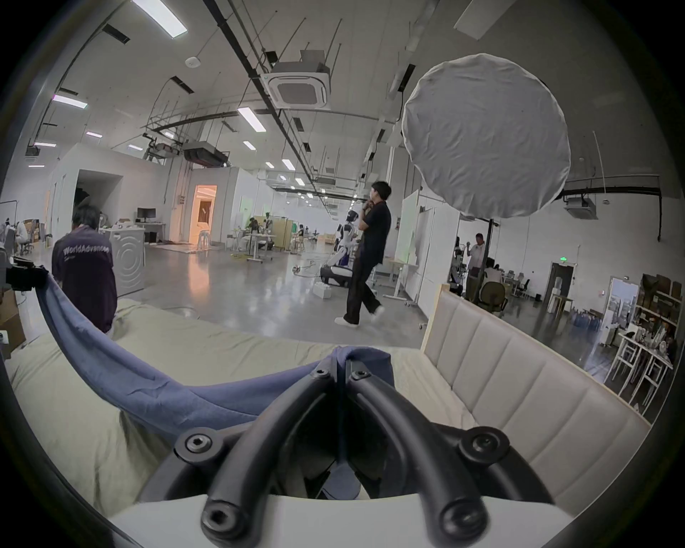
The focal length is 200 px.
Comparing the spot at pixel x=422, y=348 and the spot at pixel x=223, y=153, the smaller distance from the camera belongs to the spot at pixel x=422, y=348.
Between the spot at pixel x=313, y=319 and the spot at pixel x=449, y=199, the one more in the foreground is the spot at pixel x=449, y=199.
The distance from the camera to the spot at pixel x=274, y=332 is 1905 mm.
